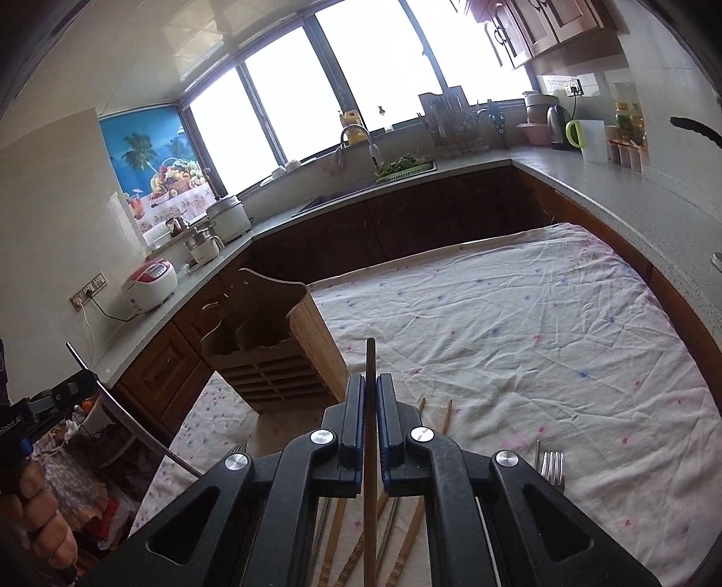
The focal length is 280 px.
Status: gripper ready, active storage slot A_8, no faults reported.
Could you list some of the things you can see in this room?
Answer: I can see a cloth-covered table, a brown slotted holder, chopsticks, a fork, a sink with a tap, wooden cabinets, a rice cooker and a colourful picture of fruit and palm trees.
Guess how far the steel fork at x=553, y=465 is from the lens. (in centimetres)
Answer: 17 cm
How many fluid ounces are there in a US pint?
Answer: There are 16 US fluid ounces in one US pint.
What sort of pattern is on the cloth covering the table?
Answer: Small scattered flowers on white
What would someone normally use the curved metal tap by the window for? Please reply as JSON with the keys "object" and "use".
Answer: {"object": "tap", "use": "running water into the sink"}
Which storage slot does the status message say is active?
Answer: Slot A_8
